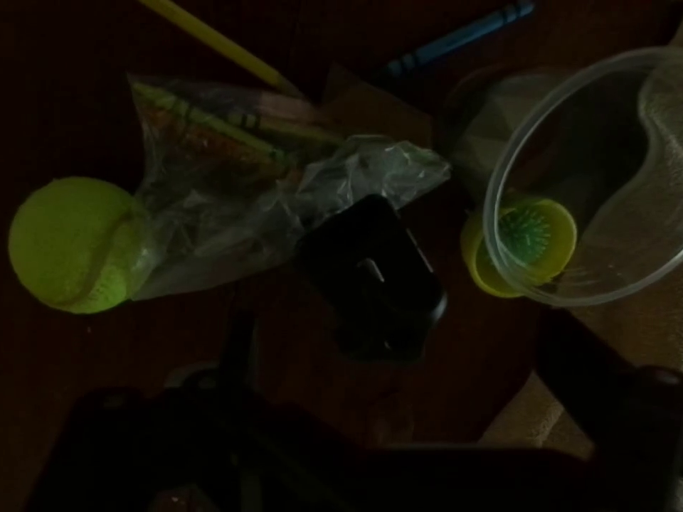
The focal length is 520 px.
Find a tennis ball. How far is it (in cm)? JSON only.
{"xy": [78, 244], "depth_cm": 22.2}
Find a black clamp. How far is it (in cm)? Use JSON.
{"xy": [373, 277], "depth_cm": 20.4}
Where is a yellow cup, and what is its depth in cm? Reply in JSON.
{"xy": [477, 270], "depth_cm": 28.3}
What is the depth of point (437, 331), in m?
0.347
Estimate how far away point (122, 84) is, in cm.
24.7
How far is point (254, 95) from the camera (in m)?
0.245
